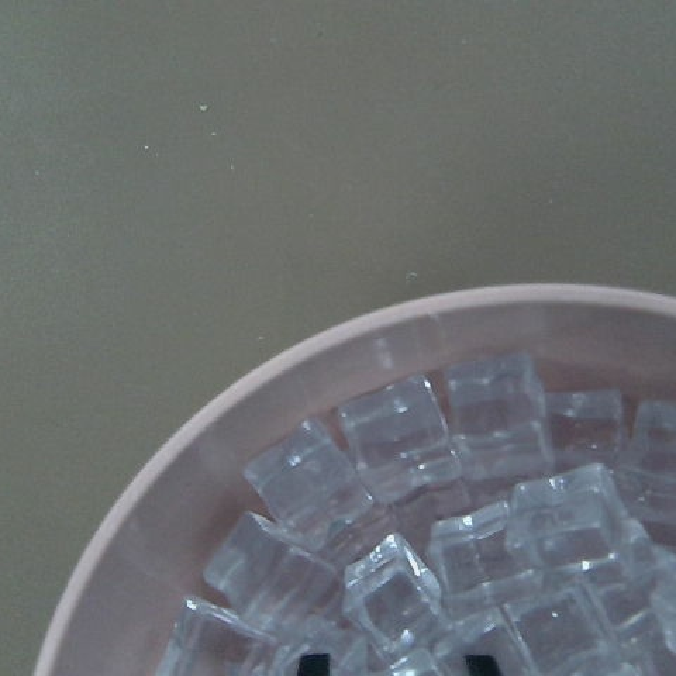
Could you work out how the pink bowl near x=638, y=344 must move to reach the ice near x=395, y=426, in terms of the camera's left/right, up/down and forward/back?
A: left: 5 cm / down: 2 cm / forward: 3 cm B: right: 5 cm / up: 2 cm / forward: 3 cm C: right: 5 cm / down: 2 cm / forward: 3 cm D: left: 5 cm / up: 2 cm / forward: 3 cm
A: left: 5 cm / down: 2 cm / forward: 3 cm
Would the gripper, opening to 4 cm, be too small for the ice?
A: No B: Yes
A: No
